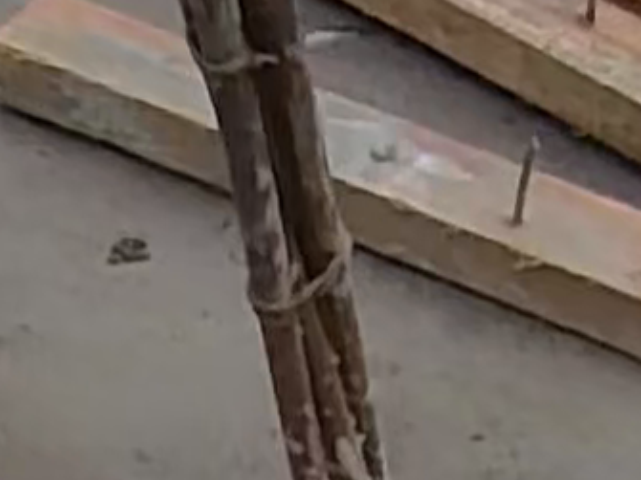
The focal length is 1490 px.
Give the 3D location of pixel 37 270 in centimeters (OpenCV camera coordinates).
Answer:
(-13.3, 1.4, 71.4)

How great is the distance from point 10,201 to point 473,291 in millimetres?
233

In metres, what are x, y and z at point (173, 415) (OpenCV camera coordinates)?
(-0.063, 0.075, 0.653)

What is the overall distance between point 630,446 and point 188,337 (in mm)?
204

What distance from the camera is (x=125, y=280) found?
27.94 inches

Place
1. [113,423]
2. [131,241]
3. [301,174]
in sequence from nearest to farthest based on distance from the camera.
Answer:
1. [301,174]
2. [113,423]
3. [131,241]

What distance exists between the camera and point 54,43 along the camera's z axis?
2.460ft

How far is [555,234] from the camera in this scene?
685mm

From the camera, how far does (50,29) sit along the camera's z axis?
757mm

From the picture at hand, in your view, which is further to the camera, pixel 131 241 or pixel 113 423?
pixel 131 241

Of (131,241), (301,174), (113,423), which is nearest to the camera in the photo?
(301,174)

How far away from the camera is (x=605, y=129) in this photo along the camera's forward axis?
74.8 cm

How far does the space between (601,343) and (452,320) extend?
7.1 cm

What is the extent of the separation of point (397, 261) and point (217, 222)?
9.4cm

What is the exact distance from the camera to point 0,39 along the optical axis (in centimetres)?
75.4

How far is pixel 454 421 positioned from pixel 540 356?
57mm

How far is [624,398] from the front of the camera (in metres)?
0.656

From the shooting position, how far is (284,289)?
32.3 centimetres

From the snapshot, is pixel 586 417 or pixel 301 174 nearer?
pixel 301 174

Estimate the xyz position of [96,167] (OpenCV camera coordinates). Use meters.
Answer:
(-0.112, -0.037, 0.758)

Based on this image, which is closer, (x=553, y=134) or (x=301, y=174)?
(x=301, y=174)

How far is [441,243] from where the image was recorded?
2.249 ft
